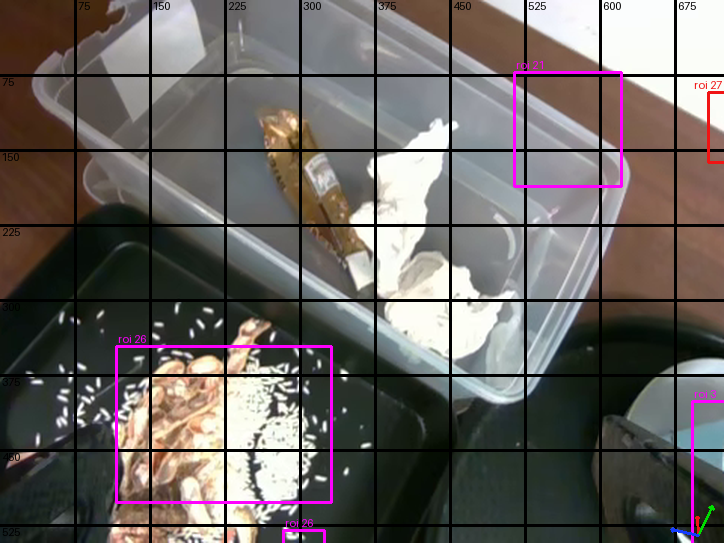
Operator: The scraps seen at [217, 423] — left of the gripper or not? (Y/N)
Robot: Y
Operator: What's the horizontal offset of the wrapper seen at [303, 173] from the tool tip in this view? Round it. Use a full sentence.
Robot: The left/right gap between the gripper fingers and the wrapper seen at [303, 173] measures 0.04 metres left.
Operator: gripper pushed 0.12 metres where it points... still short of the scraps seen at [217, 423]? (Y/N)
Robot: Y
